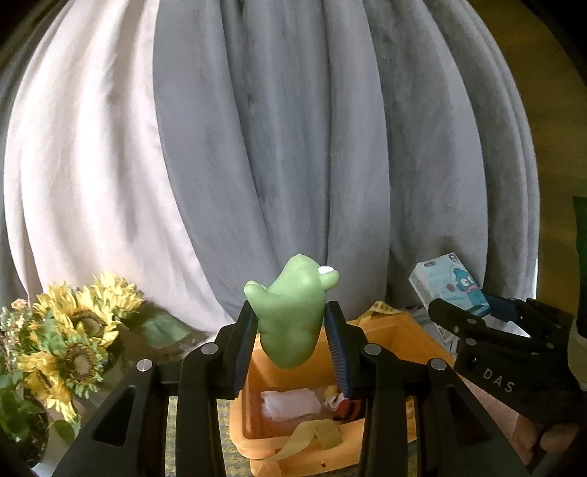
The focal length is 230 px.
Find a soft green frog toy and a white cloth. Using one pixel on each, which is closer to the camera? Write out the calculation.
Soft green frog toy: pixel (291, 315), depth ≈ 10.9 cm
White cloth: pixel (290, 401), depth ≈ 27.5 cm
Depths: 10.9 < 27.5
Answer: soft green frog toy
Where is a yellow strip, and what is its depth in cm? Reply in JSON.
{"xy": [312, 435], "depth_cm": 15.3}
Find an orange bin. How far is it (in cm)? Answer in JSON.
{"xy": [400, 333], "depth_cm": 33.6}
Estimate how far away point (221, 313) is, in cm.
42.4
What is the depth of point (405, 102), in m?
0.279
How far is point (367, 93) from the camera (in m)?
0.242
